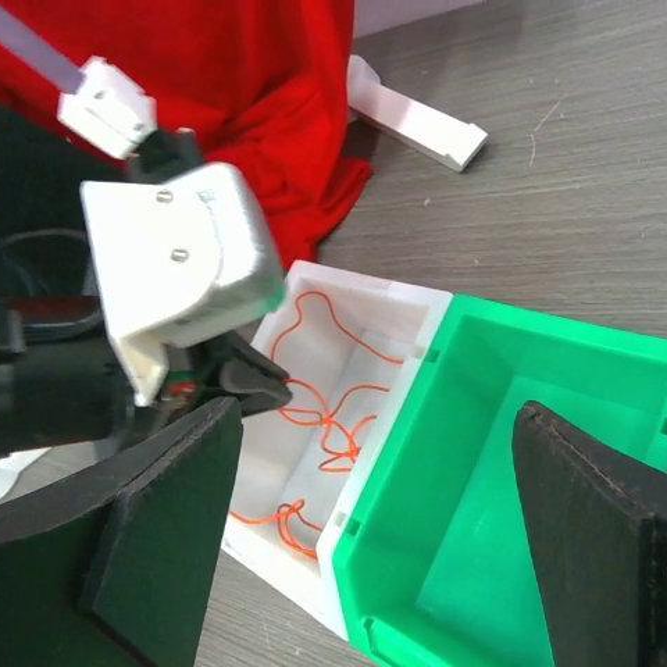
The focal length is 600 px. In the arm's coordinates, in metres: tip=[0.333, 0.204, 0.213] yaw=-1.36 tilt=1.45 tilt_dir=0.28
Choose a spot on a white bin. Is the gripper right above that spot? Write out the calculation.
White bin: pixel (389, 311)
Where the gripper would land: (579, 561)
Gap right in the image ~ -0.070 m
Gap up in the image ~ 0.136 m
Image right, in the arm's axes = (cos(yaw), sin(yaw)) = (cos(-1.36), sin(-1.36)) = (0.209, -0.978)
Image up, in the arm's axes = (-sin(yaw), cos(yaw)) = (0.978, 0.209)
Move = gap right * image right + gap up * image up = -0.070 * (0.209, -0.978) + 0.136 * (0.978, 0.209) = (0.118, 0.097) m
Target = tip + move = (0.333, 0.204) + (0.118, 0.097) = (0.451, 0.301) m
Distance to move = sqrt(0.118**2 + 0.097**2) = 0.153 m
Lined up (within 0.02 m)? 0.153 >= 0.02, so no
